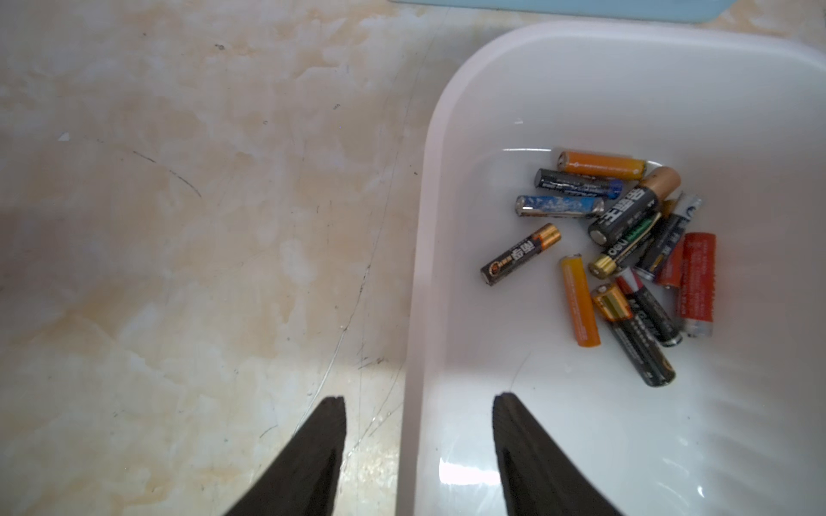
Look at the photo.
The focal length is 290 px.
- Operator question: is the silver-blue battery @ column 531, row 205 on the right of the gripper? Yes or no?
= yes
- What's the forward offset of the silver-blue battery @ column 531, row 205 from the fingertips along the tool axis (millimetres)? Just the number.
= 85
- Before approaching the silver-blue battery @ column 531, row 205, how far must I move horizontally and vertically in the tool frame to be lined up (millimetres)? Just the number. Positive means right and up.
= 60, 41
